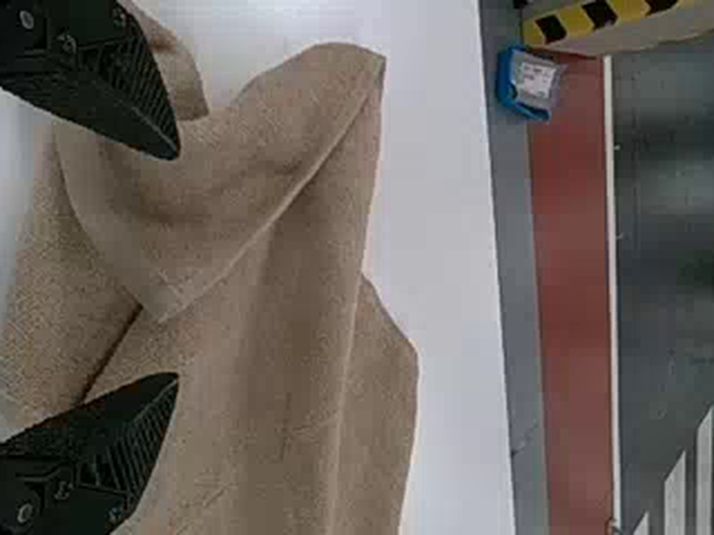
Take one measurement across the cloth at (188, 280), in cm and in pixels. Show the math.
Physical size ≈ 23.8 cm
Edge pixels: (22, 250), (388, 317)
Size in the image = √((388 - 22)² + (317 - 250)²) = 372 px
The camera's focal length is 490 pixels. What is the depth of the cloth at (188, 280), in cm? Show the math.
Depth = focal length × physical size / size in the image = 490 × 23.8 / 372 = 31.3 cm
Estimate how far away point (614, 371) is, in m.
2.902
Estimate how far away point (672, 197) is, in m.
3.560
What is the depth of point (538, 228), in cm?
217.6
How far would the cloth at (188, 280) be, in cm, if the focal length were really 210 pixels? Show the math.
Depth = focal length × physical size / size in the image = 210 × 23.8 / 372 = 13.4 cm
